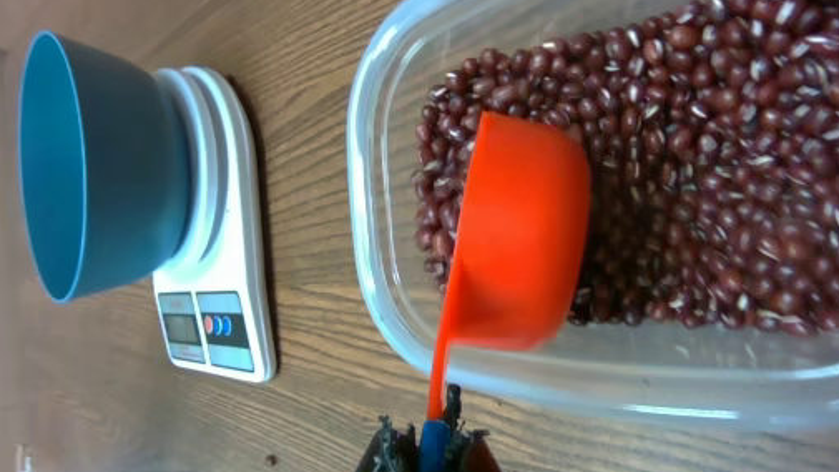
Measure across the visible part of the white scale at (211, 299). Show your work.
Real span ~ 21.3 cm
Edges: (189, 67), (220, 374)
Span in pixels = sqrt((220 - 189)**2 + (374 - 67)**2) = 309 px
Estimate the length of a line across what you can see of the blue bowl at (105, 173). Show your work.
Real span ~ 13.8 cm
Edges: (94, 49), (114, 286)
Span in pixels = sqrt((114 - 94)**2 + (286 - 49)**2) = 238 px
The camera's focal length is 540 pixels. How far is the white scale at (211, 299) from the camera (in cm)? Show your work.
Depth = focal length * real span / span in pixels = 540 * 21.3 / 309 = 37.2 cm
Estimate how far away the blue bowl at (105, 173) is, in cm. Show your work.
Depth = focal length * real span / span in pixels = 540 * 13.8 / 238 = 31.3 cm
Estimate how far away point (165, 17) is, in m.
0.46
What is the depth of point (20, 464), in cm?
96.8
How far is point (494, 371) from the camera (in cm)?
14.7
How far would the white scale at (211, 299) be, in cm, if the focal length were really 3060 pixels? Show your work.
Depth = focal length * real span / span in pixels = 3060 * 21.3 / 309 = 210.9 cm
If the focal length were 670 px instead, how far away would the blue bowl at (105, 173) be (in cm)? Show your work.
Depth = focal length * real span / span in pixels = 670 * 13.8 / 238 = 38.8 cm
